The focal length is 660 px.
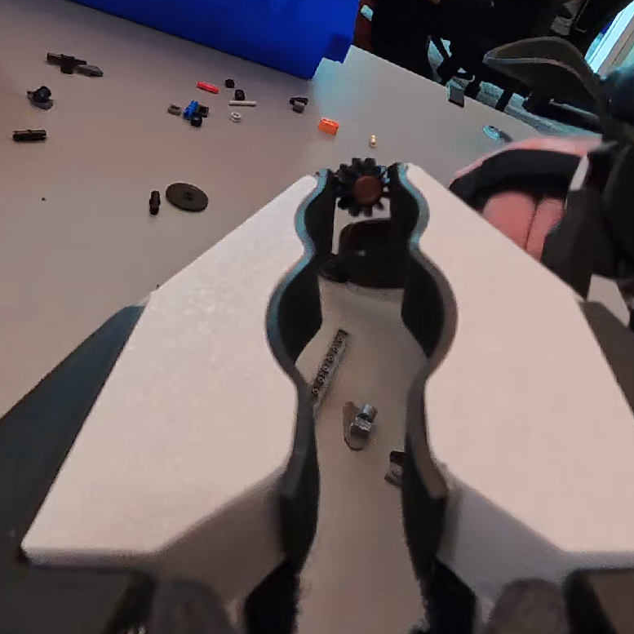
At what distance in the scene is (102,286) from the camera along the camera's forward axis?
309 mm

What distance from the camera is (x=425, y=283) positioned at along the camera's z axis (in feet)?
0.329

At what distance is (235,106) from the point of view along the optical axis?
0.480 m

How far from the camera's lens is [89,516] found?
71mm

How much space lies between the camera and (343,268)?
0.324m

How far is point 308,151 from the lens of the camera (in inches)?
18.57

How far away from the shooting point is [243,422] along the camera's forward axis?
0.079 metres
